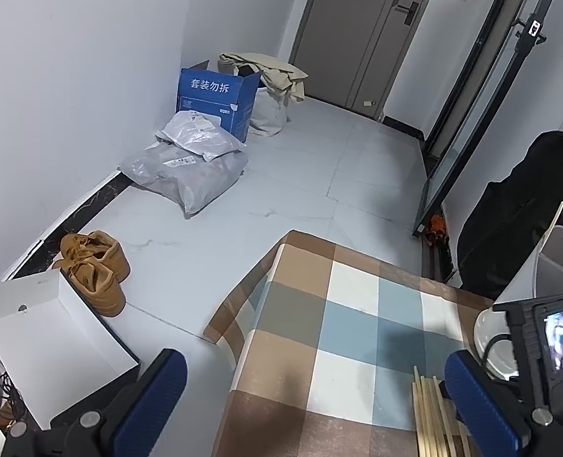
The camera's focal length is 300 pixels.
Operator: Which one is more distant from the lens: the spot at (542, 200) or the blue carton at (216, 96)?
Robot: The blue carton
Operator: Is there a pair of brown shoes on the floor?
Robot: Yes, there is.
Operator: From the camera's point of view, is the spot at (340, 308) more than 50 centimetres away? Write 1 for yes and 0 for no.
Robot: 0
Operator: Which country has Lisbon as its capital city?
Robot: Portugal.
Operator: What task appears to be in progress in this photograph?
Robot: A gripper appears to be handling or approaching a group of thin, light-coloured sticks on a checked cloth.
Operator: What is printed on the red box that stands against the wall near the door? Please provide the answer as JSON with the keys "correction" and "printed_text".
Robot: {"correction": "The box against the wall is blue, not red.", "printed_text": "套装勿拆"}
